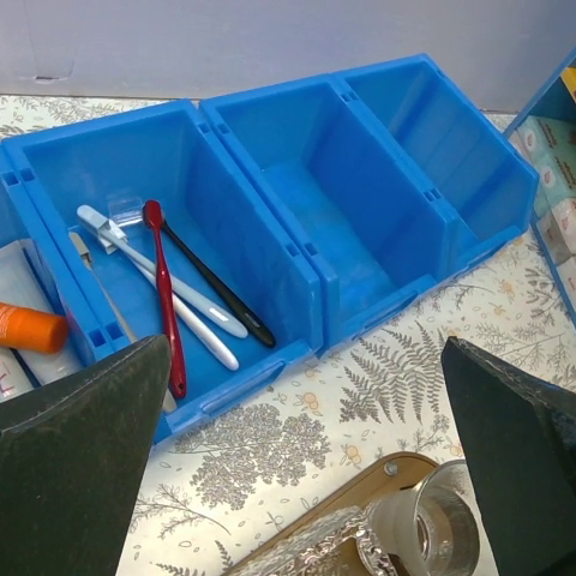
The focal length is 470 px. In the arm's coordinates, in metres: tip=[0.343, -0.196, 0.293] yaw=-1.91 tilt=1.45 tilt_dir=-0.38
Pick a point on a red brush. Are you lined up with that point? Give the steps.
Red brush: at (165, 315)
Where the gripper would land if it went straight down: (198, 491)
Offset right in the image ≈ -0.049 m
Offset up in the image ≈ 0.134 m
Image right, in the arm's axes = (cos(yaw), sin(yaw)) = (cos(-1.91), sin(-1.91)) = (-0.333, -0.943)
Image up, in the arm's axes = (-sin(yaw), cos(yaw)) = (0.943, -0.333)
Move = offset right × image right + offset up × image up = -0.049 × (-0.333, -0.943) + 0.134 × (0.943, -0.333) = (0.143, 0.002) m
Target = tip + move = (0.343, -0.196) + (0.143, 0.002) = (0.486, -0.194) m
Distance to move = √(0.143² + 0.002²) = 0.143 m
Lined up (within 0.02 m)? 0.143 ≥ 0.02, so no
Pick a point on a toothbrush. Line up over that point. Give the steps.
Toothbrush: at (165, 276)
Where the gripper would land if it went straight down: (198, 491)
Offset right in the image ≈ -0.056 m
Offset up in the image ≈ 0.168 m
Image right, in the arm's axes = (cos(yaw), sin(yaw)) = (cos(-1.91), sin(-1.91)) = (-0.333, -0.943)
Image up, in the arm's axes = (-sin(yaw), cos(yaw)) = (0.943, -0.333)
Move = offset right × image right + offset up × image up = -0.056 × (-0.333, -0.943) + 0.168 × (0.943, -0.333) = (0.177, -0.003) m
Target = tip + move = (0.343, -0.196) + (0.177, -0.003) = (0.520, -0.199) m
Distance to move = √(0.177² + (-0.003)²) = 0.177 m
Lined up before moving (within 0.02 m)? 0.177 ≥ 0.02, so no
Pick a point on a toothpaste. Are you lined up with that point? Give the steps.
Toothpaste: at (3, 363)
Where the gripper would land if it went straight down: (198, 491)
Offset right in the image ≈ -0.154 m
Offset up in the image ≈ 0.071 m
Image right, in the arm's axes = (cos(yaw), sin(yaw)) = (cos(-1.91), sin(-1.91)) = (-0.333, -0.943)
Image up, in the arm's axes = (-sin(yaw), cos(yaw)) = (0.943, -0.333)
Move = offset right × image right + offset up × image up = -0.154 × (-0.333, -0.943) + 0.071 × (0.943, -0.333) = (0.118, 0.122) m
Target = tip + move = (0.343, -0.196) + (0.118, 0.122) = (0.461, -0.074) m
Distance to move = √(0.118² + 0.122²) = 0.170 m
Lined up (within 0.02 m)? 0.170 ≥ 0.02, so no
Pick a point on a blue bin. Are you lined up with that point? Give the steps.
Blue bin: at (297, 228)
Where the gripper would land if it went straight down: (198, 491)
Offset right in the image ≈ 0.038 m
Offset up in the image ≈ 0.179 m
Image right, in the arm's axes = (cos(yaw), sin(yaw)) = (cos(-1.91), sin(-1.91)) = (-0.333, -0.943)
Image up, in the arm's axes = (-sin(yaw), cos(yaw)) = (0.943, -0.333)
Move = offset right × image right + offset up × image up = 0.038 × (-0.333, -0.943) + 0.179 × (0.943, -0.333) = (0.156, -0.095) m
Target = tip + move = (0.343, -0.196) + (0.156, -0.095) = (0.499, -0.291) m
Distance to move = √(0.156² + (-0.095)²) = 0.183 m
Lined up (within 0.02 m)? 0.183 ≥ 0.02, so no
